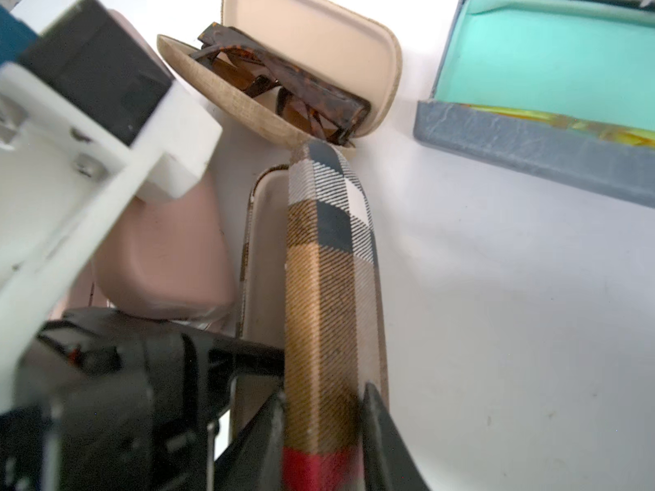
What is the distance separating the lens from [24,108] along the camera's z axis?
60mm

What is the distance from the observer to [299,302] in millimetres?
88

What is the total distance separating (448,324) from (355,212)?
76mm

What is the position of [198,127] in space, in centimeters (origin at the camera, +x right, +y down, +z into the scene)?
(-4.5, -3.8, 9.4)

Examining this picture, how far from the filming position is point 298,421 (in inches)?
3.04

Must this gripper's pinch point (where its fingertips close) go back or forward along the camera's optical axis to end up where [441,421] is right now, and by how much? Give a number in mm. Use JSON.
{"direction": "forward", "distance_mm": 32}

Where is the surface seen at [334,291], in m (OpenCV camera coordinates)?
(0.002, 0.014, 0.090)

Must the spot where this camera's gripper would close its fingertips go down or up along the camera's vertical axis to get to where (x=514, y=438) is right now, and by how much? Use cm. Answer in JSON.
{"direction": "down", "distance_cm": 2.8}

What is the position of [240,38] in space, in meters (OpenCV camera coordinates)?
(-0.055, -0.123, 0.172)

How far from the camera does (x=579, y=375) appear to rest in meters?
0.13

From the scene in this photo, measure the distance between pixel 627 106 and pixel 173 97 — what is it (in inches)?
8.25

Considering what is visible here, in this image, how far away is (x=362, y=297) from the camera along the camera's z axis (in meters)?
0.10

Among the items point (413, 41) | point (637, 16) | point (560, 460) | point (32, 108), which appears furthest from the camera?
point (413, 41)

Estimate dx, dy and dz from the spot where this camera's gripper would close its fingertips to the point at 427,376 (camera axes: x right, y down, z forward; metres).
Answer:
(0.050, 0.008, 0.037)

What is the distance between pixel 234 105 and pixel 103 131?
0.09 metres

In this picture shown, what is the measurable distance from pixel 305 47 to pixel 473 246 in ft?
0.49

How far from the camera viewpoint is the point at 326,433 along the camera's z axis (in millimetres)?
76

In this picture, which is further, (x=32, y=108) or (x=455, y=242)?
(x=455, y=242)

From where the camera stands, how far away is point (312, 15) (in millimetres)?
170

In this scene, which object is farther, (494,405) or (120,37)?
(494,405)

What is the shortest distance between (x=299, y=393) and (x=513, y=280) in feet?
0.40

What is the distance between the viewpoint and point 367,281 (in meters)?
0.10

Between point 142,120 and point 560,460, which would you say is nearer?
point 142,120

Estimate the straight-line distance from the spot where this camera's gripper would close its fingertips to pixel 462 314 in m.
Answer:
0.09

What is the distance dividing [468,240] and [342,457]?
0.381 ft

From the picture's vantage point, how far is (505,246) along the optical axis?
14.7 centimetres

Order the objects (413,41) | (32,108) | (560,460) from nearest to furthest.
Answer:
(32,108)
(560,460)
(413,41)
